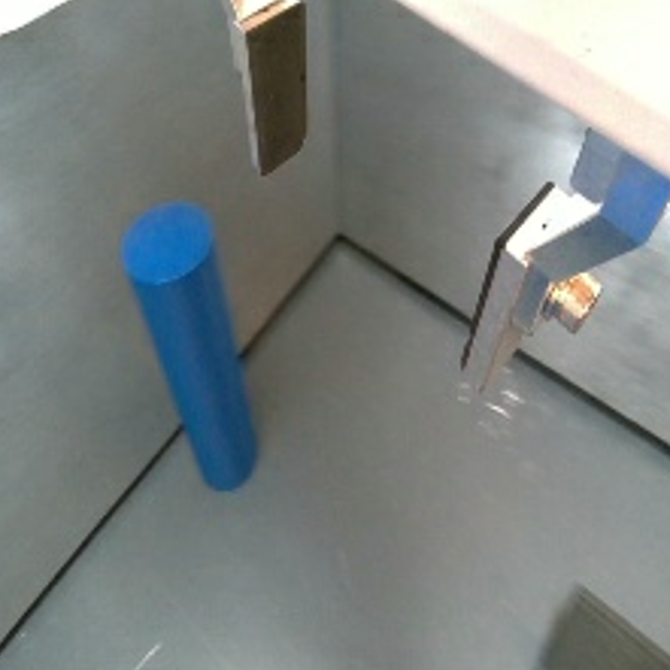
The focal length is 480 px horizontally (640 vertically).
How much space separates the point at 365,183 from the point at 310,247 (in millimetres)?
64

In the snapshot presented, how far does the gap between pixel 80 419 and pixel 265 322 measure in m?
0.141

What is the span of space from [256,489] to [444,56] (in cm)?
28.5

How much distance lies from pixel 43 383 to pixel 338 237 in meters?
0.249

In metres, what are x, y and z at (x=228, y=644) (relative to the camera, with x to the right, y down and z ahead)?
(-0.061, 0.133, 0.271)

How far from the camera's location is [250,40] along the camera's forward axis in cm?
14.2

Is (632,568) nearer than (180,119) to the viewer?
Yes

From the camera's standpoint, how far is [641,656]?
0.233 meters

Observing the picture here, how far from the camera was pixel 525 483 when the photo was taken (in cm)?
31.5

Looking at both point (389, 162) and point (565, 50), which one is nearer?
point (565, 50)

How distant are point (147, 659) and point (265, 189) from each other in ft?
0.846

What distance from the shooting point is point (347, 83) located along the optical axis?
0.414 metres

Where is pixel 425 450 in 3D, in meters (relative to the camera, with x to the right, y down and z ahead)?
(0.063, 0.060, 0.329)

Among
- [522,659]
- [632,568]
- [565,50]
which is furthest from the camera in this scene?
[632,568]

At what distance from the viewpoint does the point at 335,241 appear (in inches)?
16.88

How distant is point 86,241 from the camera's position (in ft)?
0.989

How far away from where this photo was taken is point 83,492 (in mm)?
294

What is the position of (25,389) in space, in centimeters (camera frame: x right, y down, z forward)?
(-18.2, 2.4, 27.9)

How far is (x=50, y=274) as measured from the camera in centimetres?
28.8

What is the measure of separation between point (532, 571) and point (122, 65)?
14.18 inches

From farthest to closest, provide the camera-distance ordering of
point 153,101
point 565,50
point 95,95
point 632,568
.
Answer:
point 153,101 > point 95,95 > point 632,568 > point 565,50

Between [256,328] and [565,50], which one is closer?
[565,50]

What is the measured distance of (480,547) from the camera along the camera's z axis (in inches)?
11.60
